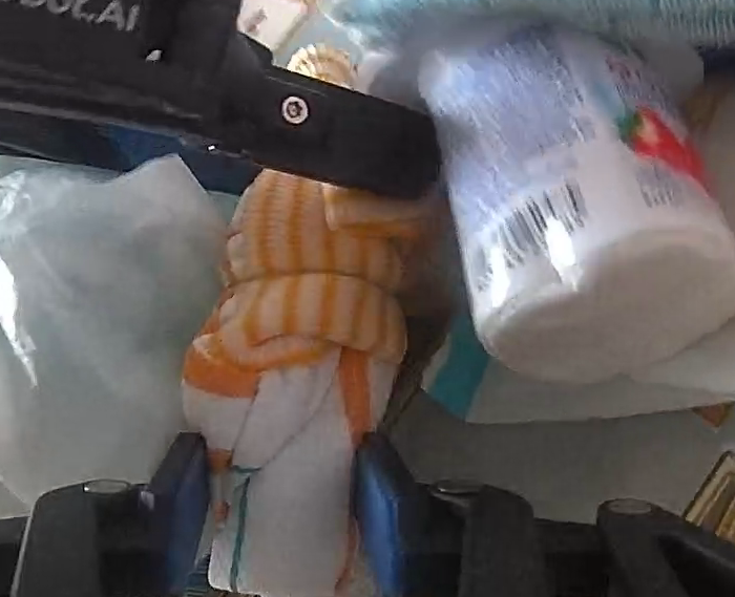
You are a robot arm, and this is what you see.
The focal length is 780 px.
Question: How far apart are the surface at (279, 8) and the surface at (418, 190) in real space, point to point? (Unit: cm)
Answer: 18.2 cm

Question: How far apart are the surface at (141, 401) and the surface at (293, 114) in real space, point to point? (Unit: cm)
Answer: 6.6 cm

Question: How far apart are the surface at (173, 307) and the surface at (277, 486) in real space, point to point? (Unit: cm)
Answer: 4.5 cm

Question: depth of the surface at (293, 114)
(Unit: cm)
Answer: 12.7 cm

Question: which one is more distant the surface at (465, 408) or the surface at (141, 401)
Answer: the surface at (465, 408)

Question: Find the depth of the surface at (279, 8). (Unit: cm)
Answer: 29.6 cm

